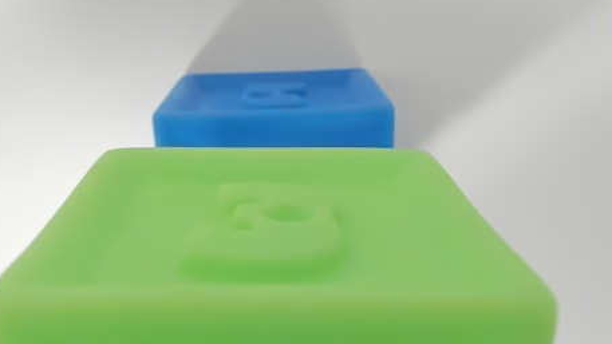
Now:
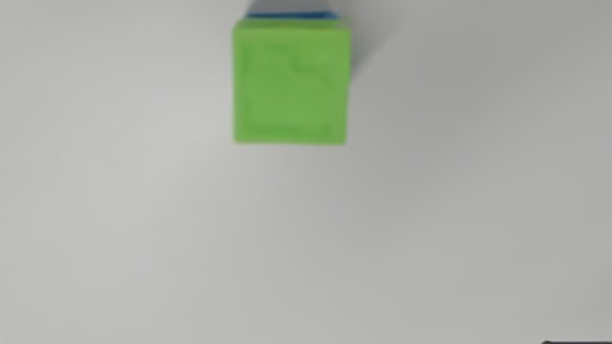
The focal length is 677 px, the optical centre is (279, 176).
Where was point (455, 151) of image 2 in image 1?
[605, 336]
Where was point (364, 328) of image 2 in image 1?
out of view
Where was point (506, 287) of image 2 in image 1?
out of view
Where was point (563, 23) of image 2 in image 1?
out of view
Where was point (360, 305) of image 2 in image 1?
out of view
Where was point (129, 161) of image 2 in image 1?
out of view
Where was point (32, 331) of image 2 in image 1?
out of view
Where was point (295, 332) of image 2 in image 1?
out of view
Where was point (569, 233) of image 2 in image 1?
out of view
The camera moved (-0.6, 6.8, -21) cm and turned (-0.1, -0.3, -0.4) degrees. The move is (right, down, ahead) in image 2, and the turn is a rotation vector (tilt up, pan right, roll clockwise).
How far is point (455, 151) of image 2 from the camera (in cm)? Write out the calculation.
In image 1: (605, 336)
Lens distortion: small
Corrected for the turn = (605, 336) rotated by (0.1, 0.3, 0.4) degrees = (608, 337)
Parallax in y = 337 - 151 = 186 px
Pixels from centre = 337 - 176 = 161 px
Depth = (focal length × move down - pixels from centre × move ahead) / parallax = (677 × 6.8 - 161 × (-21)) / 186 = (4603.6 - (-3381)) / 186 = 7984.6 / 186 = 42.9 cm
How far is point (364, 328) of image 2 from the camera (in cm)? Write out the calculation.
In image 1: out of view, so can't triangulate
Depth by eye ≈ 47.1 cm
